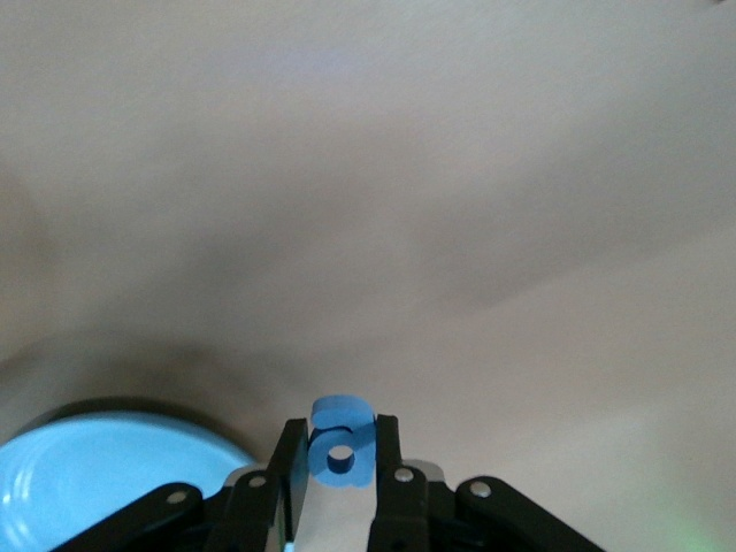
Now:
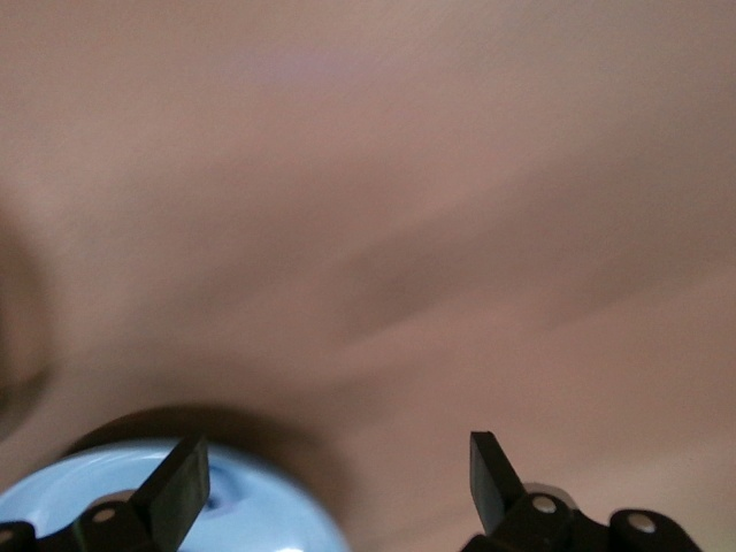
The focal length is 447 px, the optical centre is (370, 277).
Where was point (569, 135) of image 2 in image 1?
[404, 181]
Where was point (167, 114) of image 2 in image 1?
[52, 167]
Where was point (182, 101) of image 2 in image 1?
[63, 156]
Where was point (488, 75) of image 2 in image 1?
[326, 132]
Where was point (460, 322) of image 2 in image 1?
[326, 336]
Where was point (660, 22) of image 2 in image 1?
[474, 87]
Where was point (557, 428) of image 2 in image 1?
[423, 423]
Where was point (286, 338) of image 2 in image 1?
[178, 348]
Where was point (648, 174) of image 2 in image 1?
[479, 214]
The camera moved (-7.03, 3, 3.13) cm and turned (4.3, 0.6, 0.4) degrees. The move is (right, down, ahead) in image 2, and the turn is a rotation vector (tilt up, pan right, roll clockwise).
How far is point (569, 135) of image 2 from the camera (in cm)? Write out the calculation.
Same point in image 1: (404, 181)
Lens distortion: small
Without the rotation = (404, 181) rotated by (-4.3, -0.6, -0.4) degrees = (398, 215)
Disparity in x = 398 - 569 = -171 px
Pixels from centre = 398 - 370 = 28 px
Depth = (focal length * move right - pixels from centre * move ahead) / disparity = (447 * (-7.03) - 28 * 3.13) / (-171) = (-3142.41 - 87.64) / (-171) = -3230.05 / (-171) = 18.9 cm
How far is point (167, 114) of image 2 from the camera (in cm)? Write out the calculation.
Same point in image 1: (52, 167)
Lens distortion: small
Without the rotation = (52, 167) rotated by (-4.3, -0.6, -0.4) degrees = (49, 204)
Disparity in x = 49 - 167 = -118 px
Pixels from centre = 49 - 370 = -321 px
Depth = (focal length * move right - pixels from centre * move ahead) / disparity = (447 * (-7.03) - (-321) * 3.13) / (-118) = (-3142.41 - (-1004.73)) / (-118) = -2137.68 / (-118) = 18.1 cm
